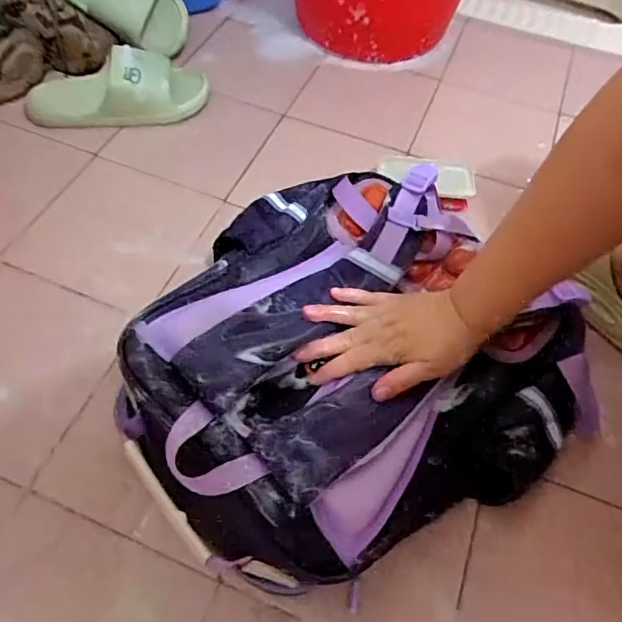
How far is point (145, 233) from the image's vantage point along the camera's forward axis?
61.9cm

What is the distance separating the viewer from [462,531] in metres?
0.458

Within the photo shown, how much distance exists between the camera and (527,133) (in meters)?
0.871

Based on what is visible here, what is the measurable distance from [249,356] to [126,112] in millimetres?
452

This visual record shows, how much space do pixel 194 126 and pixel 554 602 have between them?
2.322ft

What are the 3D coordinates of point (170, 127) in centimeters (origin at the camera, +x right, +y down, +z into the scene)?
(-20.0, -26.0, 70.8)

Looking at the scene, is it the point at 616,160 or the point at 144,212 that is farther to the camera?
the point at 144,212

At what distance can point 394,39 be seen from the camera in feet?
2.700

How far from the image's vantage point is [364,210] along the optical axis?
568mm

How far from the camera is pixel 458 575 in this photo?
1.463ft

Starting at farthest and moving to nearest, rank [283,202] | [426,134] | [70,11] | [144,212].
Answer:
[426,134] → [70,11] → [144,212] → [283,202]

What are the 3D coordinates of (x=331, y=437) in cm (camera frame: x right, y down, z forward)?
(1.6, 9.9, 39.3)

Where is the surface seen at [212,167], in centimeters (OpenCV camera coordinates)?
(-13.6, -19.8, 69.2)

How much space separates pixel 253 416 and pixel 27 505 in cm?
23.5

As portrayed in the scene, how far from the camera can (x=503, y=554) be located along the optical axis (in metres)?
0.455

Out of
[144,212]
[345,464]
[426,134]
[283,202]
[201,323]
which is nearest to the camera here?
[345,464]

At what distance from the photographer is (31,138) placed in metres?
0.685

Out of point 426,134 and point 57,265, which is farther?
point 426,134

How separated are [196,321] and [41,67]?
1.767 ft

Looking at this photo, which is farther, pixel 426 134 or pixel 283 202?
pixel 426 134

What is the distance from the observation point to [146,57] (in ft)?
2.231

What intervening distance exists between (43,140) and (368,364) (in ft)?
1.821

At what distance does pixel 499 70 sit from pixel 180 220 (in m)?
0.600
